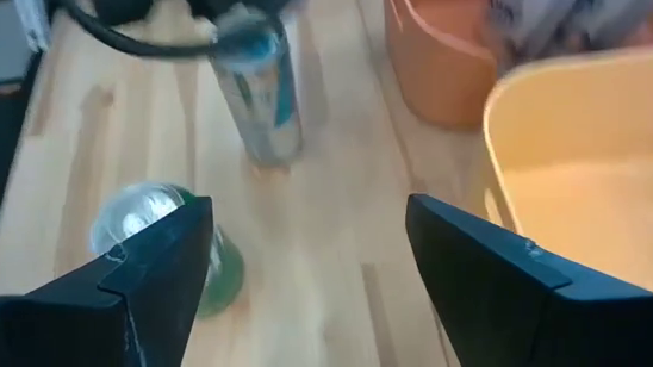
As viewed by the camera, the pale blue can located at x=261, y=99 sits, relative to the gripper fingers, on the left.
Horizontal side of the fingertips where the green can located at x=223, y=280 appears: left
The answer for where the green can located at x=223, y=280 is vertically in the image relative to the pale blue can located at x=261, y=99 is down.
